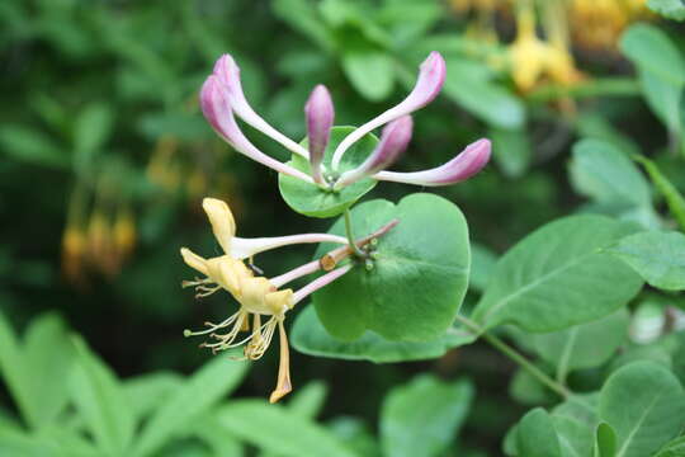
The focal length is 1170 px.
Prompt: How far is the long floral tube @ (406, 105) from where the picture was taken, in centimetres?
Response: About 27.5 centimetres

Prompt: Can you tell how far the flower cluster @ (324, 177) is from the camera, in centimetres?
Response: About 27.7 centimetres

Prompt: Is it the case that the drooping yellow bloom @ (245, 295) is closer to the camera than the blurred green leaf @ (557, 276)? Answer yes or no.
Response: Yes

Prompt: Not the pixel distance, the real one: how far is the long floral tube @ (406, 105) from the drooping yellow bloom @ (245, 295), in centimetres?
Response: About 5.8 centimetres

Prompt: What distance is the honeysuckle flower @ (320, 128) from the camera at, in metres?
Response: About 0.255 metres

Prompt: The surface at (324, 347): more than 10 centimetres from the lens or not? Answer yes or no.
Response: Yes

